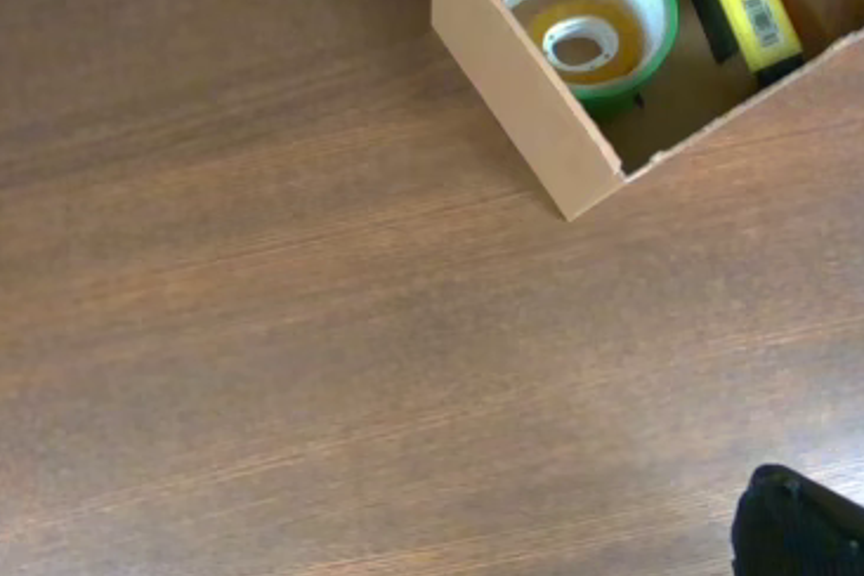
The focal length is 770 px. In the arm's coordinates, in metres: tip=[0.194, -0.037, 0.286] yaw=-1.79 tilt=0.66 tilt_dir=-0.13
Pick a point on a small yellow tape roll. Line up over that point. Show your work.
Small yellow tape roll: pixel (591, 20)
Spot straight below the gripper: (407, 417)
Gap right in the image: about 0.098 m
Gap up in the image: about 0.206 m
Image right, in the arm's axes = (cos(yaw), sin(yaw)) = (cos(-1.79), sin(-1.79)) = (-0.217, -0.976)
Image up, in the arm's axes = (-sin(yaw), cos(yaw)) = (0.976, -0.217)
Move = gap right * image right + gap up * image up = 0.098 * (-0.217, -0.976) + 0.206 * (0.976, -0.217) = (0.180, -0.140) m
Target = tip + move = (0.194, -0.037) + (0.180, -0.140) = (0.374, -0.177) m
Length of the move = sqrt(0.180^2 + (-0.140)^2) = 0.228 m
Already lined up (within 0.02 m)? 0.228 >= 0.02, so no
